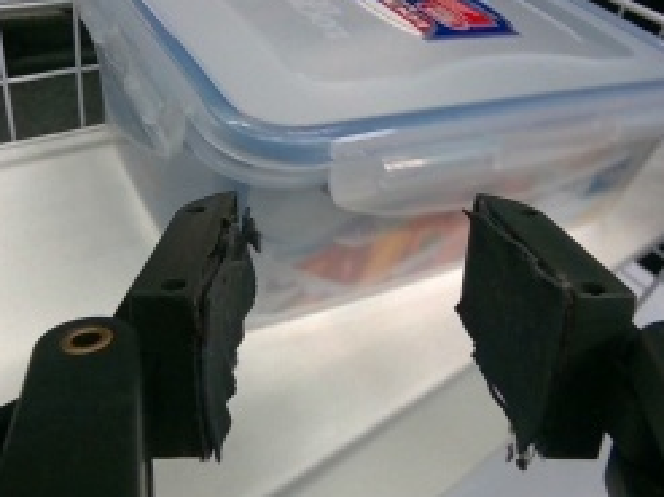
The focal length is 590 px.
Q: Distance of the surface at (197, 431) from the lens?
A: 7.9 cm
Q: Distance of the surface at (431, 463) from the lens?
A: 35.9 cm
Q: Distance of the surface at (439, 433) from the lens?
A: 37.5 cm
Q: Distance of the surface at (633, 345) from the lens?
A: 7.3 cm
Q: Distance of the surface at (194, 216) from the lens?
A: 9.8 cm
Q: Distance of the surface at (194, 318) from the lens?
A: 7.3 cm
